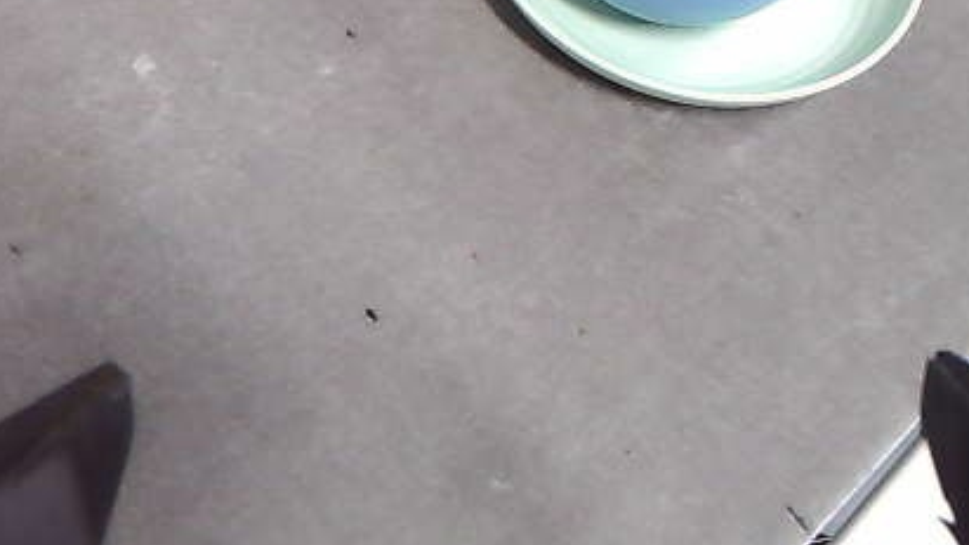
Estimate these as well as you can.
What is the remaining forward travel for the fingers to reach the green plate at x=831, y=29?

I'd say 350 millimetres.

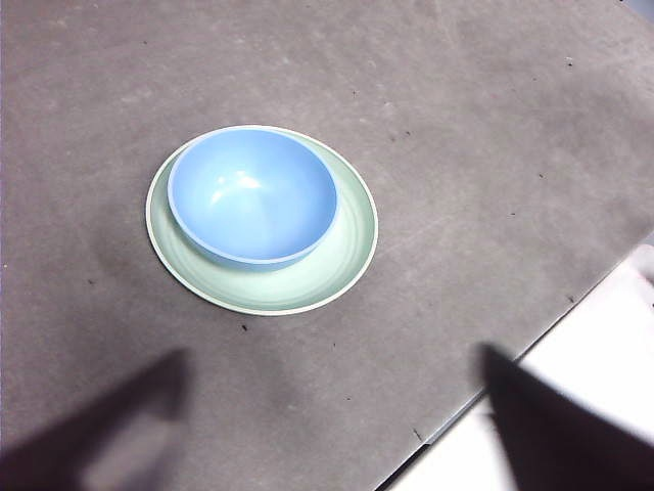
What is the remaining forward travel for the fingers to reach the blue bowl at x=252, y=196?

I'd say 317 millimetres.

